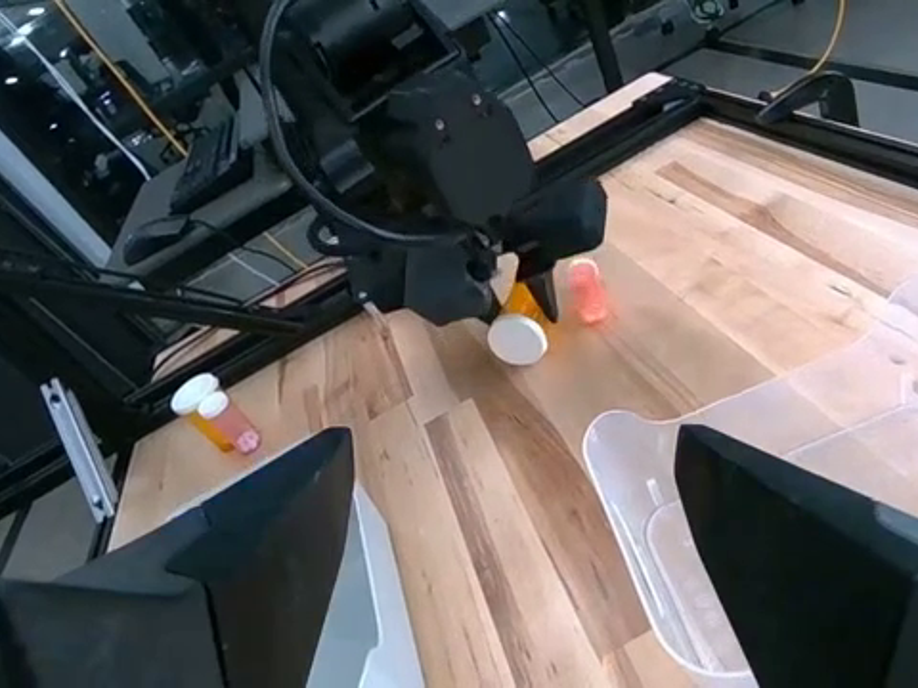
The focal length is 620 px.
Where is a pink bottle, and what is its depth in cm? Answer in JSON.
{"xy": [218, 411], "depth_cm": 53.9}
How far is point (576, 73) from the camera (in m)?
3.390
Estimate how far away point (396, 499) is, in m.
0.447
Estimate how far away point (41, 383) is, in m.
0.616
